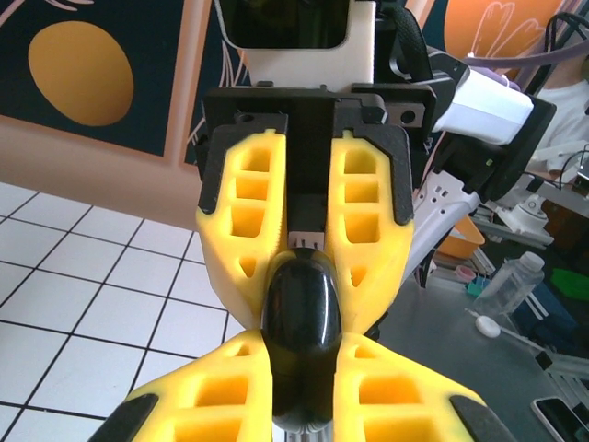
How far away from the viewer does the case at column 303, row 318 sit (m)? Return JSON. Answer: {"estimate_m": 0.084}
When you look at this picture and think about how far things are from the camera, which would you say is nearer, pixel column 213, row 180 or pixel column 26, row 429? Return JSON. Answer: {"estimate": "pixel column 213, row 180"}
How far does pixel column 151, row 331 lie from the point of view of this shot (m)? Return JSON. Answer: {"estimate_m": 0.523}
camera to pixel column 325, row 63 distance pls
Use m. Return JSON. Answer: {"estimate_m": 0.141}
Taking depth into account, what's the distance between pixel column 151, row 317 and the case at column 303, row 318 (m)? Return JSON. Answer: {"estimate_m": 0.520}
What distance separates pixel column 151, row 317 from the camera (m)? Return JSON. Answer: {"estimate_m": 0.542}
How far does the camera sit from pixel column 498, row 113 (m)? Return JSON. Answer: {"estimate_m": 0.357}
